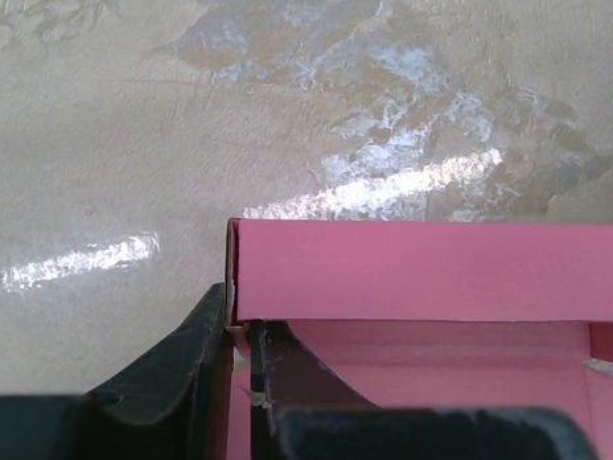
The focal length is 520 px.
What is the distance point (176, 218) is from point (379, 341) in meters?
0.09

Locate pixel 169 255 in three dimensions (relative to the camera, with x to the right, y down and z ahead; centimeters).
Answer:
(-5.1, 0.9, 18.8)

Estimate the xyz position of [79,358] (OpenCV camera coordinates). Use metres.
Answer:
(-0.082, 0.046, 0.181)

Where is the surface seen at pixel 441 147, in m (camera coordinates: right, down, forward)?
(0.051, -0.032, 0.199)

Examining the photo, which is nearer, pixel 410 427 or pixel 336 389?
pixel 410 427

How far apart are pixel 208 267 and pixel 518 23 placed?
155mm

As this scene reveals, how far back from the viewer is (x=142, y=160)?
191 millimetres

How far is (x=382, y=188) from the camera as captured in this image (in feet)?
0.64

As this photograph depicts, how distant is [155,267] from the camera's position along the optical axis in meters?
0.19

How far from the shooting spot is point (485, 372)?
188 mm

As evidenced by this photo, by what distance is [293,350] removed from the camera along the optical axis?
0.10 meters

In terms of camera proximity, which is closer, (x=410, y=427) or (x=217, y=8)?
(x=410, y=427)

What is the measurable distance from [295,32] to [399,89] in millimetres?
47

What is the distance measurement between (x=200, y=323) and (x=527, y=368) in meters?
0.13

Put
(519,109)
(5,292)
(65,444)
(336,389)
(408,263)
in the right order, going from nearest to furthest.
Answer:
(65,444) → (336,389) → (408,263) → (5,292) → (519,109)

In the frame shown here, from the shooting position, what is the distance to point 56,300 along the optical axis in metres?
0.18

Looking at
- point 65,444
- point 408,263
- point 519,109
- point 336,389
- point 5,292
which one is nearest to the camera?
point 65,444

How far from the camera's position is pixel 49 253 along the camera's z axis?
0.18m

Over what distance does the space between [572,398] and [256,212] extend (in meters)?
0.13

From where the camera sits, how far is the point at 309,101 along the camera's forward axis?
19.8cm

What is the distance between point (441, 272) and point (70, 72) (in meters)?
0.16

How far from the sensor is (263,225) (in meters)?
0.11

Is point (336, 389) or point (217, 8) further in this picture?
point (217, 8)
